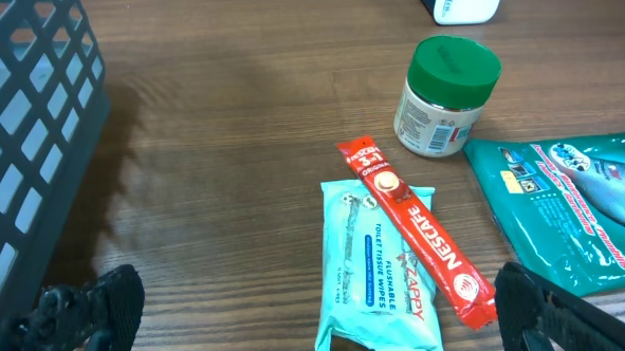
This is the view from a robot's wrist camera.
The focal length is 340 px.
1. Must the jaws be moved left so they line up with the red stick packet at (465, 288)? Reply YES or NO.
NO
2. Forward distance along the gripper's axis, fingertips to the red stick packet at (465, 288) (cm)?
~7.6cm
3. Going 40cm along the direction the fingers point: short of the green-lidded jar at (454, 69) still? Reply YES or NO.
NO
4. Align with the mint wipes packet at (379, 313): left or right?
Right
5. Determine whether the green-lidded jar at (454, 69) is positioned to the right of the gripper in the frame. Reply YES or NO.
YES
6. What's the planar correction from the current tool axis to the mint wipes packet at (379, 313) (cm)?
Right by 3.3cm, down by 8.6cm
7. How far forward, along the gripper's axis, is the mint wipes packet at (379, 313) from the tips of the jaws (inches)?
~2.4in
